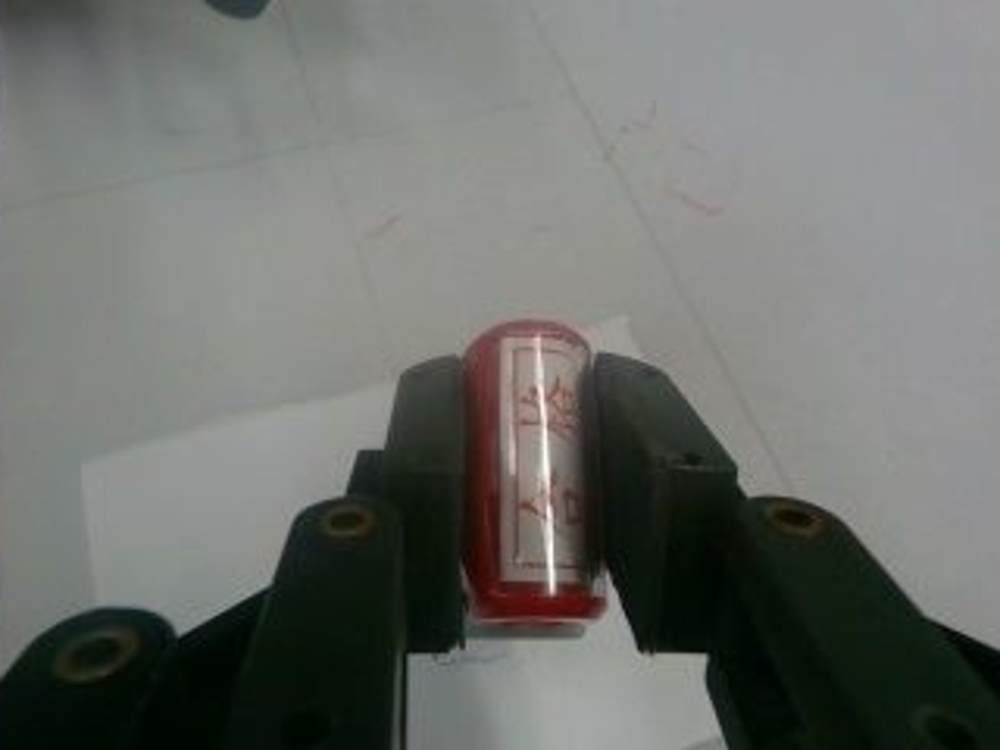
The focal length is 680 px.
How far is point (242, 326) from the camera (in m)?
0.195
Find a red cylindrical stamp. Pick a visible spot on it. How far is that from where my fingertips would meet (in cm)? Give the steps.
Where the fingertips would meet: at (521, 413), depth ≈ 11.2 cm
Red cylindrical stamp: at (529, 482), depth ≈ 8.6 cm
Forward = object depth - fingertip depth = 8.6 - 11.2 = -2.6 cm
Right of the fingertips ≈ -0.1 cm
Down from the fingertips ≈ 0.7 cm
Straight-line distance = √(forward² + right² + down²) = √((-2.6)² + (-0.1)² + 0.7²) = 2.7 cm
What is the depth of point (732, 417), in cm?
18.9
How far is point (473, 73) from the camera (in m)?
0.247
